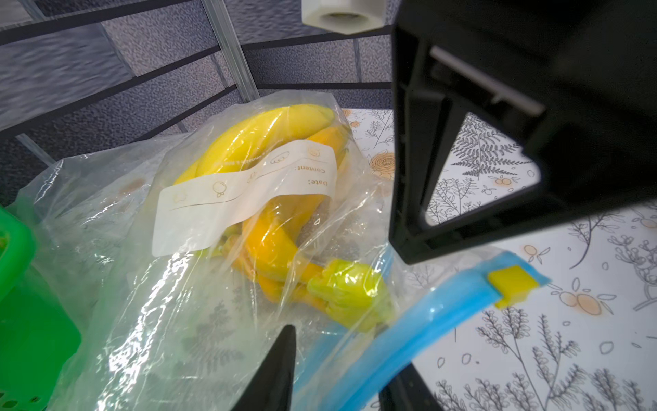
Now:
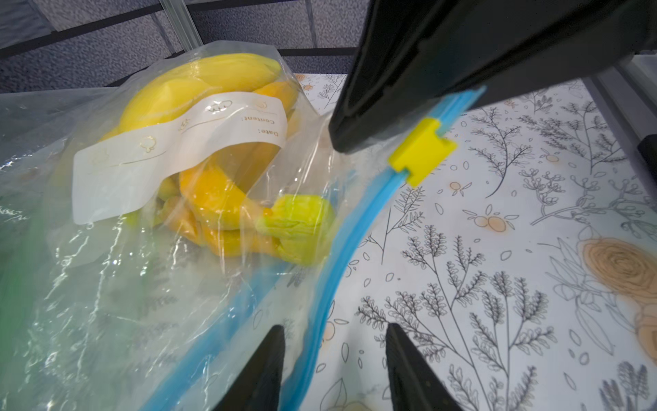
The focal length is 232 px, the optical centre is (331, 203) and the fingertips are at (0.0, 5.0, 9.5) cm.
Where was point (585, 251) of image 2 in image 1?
out of view
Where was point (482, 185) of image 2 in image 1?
[564, 252]
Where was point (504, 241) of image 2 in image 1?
[601, 328]
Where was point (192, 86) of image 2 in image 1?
[259, 138]
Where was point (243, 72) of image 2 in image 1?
[301, 122]
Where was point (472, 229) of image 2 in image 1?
[559, 308]
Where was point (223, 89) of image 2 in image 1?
[283, 140]
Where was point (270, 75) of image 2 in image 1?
[324, 122]
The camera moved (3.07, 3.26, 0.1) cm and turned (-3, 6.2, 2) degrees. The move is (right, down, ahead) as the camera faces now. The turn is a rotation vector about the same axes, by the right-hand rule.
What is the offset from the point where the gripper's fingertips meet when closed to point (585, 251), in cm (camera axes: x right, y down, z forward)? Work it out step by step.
Same point in image 1: out of view, so can't triangulate
Depth by eye ≈ 14.6 cm
Right of the camera ≈ 16.1 cm
Down from the camera ≈ 2.9 cm
Offset = (right, down, depth) - fingertips = (16.1, 2.9, 14.6) - (0.0, 5.0, 9.5) = (16.1, -2.1, 5.1) cm
Between the fingers? no
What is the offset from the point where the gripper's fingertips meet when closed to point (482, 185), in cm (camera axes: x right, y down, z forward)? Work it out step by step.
Same point in image 1: (564, 252)
Lens distortion: small, but non-square pixels can throw off triangulation
Depth by eye ≈ 19.1 cm
Right of the camera = (x - centre x) * depth / focal length = (482 - 331) * 19.1 / 232 = 12.4 cm
Down from the camera = (y - centre y) * depth / focal length = (185 - 203) * 19.1 / 232 = -1.5 cm
Offset = (right, down, depth) - fingertips = (12.4, -1.5, 19.1) - (0.0, 5.0, 9.5) = (12.4, -6.5, 9.6) cm
Between the fingers? no
